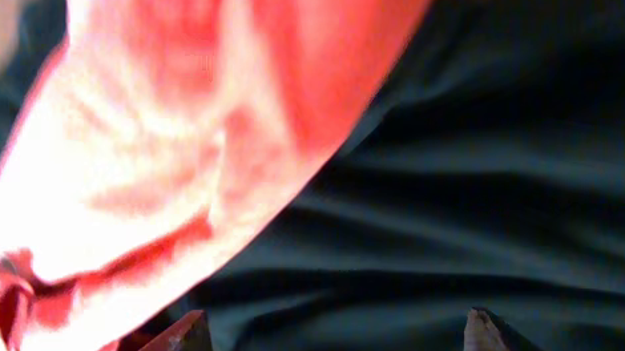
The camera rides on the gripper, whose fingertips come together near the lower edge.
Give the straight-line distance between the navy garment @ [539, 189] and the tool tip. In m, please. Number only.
0.109
